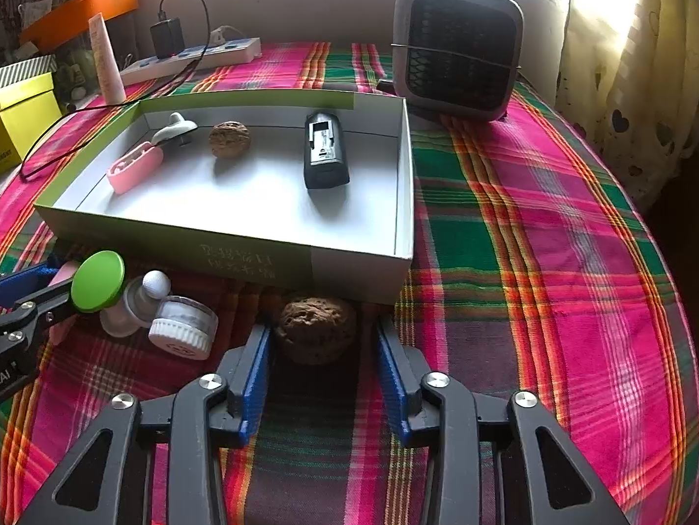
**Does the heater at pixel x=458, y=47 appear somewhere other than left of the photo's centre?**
yes

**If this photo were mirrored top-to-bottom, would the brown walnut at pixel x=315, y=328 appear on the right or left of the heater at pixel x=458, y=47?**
left

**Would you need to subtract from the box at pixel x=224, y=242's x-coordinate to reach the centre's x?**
no

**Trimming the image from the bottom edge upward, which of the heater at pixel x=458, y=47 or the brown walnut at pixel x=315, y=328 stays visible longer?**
the heater

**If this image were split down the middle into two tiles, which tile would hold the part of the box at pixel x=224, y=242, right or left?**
left

